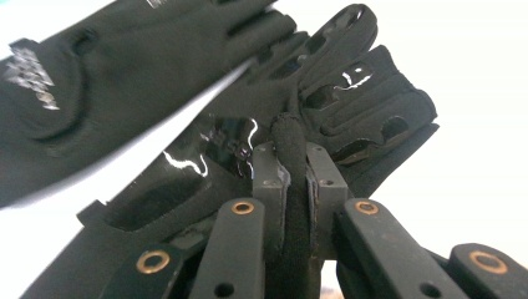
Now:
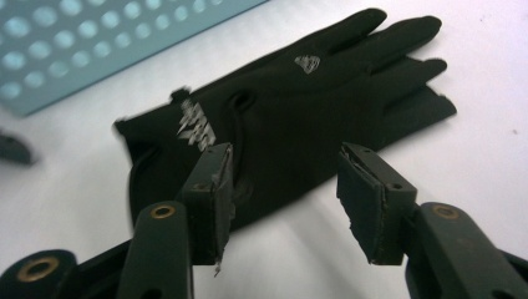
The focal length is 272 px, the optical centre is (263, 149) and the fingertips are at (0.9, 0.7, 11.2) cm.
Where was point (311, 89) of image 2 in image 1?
[154, 21]
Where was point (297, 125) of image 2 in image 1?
[139, 59]
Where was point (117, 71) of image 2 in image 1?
out of view
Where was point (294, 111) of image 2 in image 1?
[135, 45]
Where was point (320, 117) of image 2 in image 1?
[162, 49]
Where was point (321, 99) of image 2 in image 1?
[163, 31]
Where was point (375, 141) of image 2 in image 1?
[218, 63]
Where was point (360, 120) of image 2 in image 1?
[204, 49]
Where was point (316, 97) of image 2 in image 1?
[158, 30]
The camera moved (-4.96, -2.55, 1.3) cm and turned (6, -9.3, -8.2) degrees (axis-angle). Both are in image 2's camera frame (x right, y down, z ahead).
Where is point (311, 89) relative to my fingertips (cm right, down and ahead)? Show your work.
Match in image 1: (154, 21)
Lens distortion: small
Without the rotation = (154, 21) rotated by (-6, 9.3, 8.2) degrees = (221, 49)
Shift in x = 221 − 311 = -90 px
Pixels from centre = 221 − 263 = -42 px
Depth = (focal length × move right − pixels from centre × move ahead) / shift = (272 × (-4.96) − (-42) × 1.3) / (-90) = (-1349.12 − (-54.6)) / (-90) = -1294.52 / (-90) = 14.4 cm
Right of the camera = (x − centre x) × depth / focal length = (311 − 263) × 14.4 / 272 = 2.5 cm
Down from the camera = (y − centre y) × depth / focal length = (89 − 149) × 14.4 / 272 = -3.2 cm
From the fingertips = (right, down, depth) − fingertips = (2.5, -3.2, 14.4) − (0.9, 0.7, 11.2) = (1.6, -3.9, 3.2) cm
If I closed now, would that point be between the fingertips? no
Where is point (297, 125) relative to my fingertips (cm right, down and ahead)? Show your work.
Match in image 1: (139, 59)
Lens distortion: small
Without the rotation = (139, 59) rotated by (-6, 9.3, 8.2) degrees = (202, 81)
Shift in x = 202 − 297 = -95 px
Pixels from centre = 202 − 263 = -61 px
Depth = (focal length × move right − pixels from centre × move ahead) / shift = (272 × (-4.96) − (-61) × 1.3) / (-95) = (-1349.12 − (-79.3)) / (-95) = -1269.82 / (-95) = 13.4 cm
Right of the camera = (x − centre x) × depth / focal length = (297 − 263) × 13.4 / 272 = 1.7 cm
Down from the camera = (y − centre y) × depth / focal length = (125 − 149) × 13.4 / 272 = -1.2 cm
From the fingertips = (right, down, depth) − fingertips = (1.7, -1.2, 13.4) − (0.9, 0.7, 11.2) = (0.8, -1.9, 2.2) cm
If I closed now, would that point be between the fingertips? no
